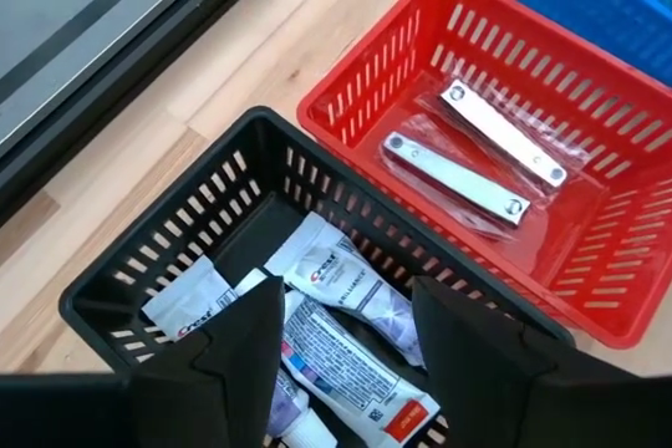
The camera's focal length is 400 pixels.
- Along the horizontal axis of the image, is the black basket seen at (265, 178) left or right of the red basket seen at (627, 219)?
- left
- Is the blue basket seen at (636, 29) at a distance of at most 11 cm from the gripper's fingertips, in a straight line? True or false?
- false
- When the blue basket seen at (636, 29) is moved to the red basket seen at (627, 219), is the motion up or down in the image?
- down
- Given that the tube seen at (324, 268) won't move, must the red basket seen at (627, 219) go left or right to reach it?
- left
